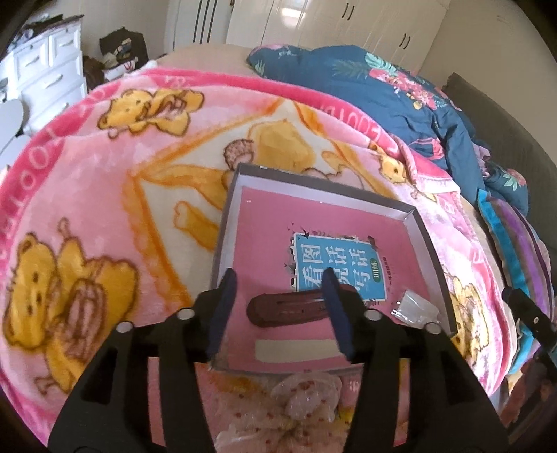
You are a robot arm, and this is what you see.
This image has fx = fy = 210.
Input: Say whether the shallow box at (412, 251) is located less than 75 cm from the camera that shot this. Write 1 for yes and 0 for no.
Output: 1
Input: How much distance lies between the shallow box at (412, 251) and the brown hair clip at (285, 308), point to point (centimeters)? Number only.
Output: 24.9
Input: Nearer to camera: the spot at (363, 235), or the brown hair clip at (285, 308)?
Output: brown hair clip at (285, 308)
Input: What's the depth of the spot at (197, 359) in this frame (centimeters)? Number only.
Output: 6.2
Input: Let me check the distance from the spot at (363, 235) to the spot at (351, 174). In centimeters, please. Number only.
Output: 13.7
Input: Say which is more distant from the camera: the spot at (196, 71) or the spot at (351, 174).
Output: spot at (196, 71)
